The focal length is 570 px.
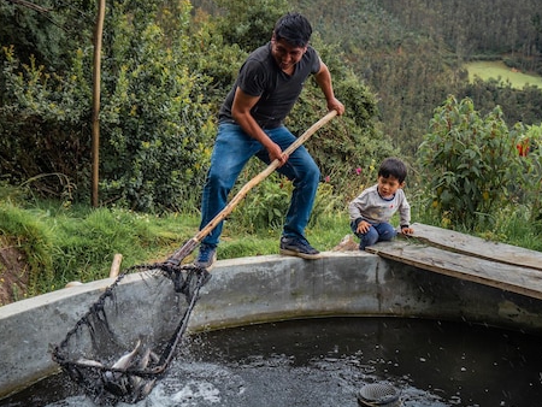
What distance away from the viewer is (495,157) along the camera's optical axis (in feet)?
17.1

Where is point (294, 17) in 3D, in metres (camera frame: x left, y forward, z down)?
(-0.15, 3.68, -1.19)

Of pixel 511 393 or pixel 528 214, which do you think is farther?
pixel 528 214

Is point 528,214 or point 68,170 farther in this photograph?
point 68,170

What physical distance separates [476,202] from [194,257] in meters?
2.73

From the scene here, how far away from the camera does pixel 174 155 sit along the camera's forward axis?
22.1 feet

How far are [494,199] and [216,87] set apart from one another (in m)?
6.64

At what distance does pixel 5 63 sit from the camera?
23.1 ft

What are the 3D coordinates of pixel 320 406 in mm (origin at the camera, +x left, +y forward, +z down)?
(-293, 3298, 1188)

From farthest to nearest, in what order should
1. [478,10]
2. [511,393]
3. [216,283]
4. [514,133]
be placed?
[478,10] > [514,133] > [216,283] > [511,393]

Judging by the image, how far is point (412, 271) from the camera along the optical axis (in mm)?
4614

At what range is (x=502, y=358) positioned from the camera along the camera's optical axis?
394 centimetres

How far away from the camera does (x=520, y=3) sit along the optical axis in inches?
1641

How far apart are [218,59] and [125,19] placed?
13.8 ft

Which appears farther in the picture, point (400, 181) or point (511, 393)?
point (400, 181)

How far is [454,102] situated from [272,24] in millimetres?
7358

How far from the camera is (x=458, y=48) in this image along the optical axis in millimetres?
36486

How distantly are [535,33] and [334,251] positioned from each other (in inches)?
1498

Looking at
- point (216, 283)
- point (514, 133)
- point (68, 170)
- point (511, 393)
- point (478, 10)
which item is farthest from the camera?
point (478, 10)

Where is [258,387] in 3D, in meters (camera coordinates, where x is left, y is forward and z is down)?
(0.08, 3.50, 1.13)

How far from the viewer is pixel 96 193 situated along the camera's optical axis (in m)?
5.99

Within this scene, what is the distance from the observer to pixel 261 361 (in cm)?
383

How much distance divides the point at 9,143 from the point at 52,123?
0.62m
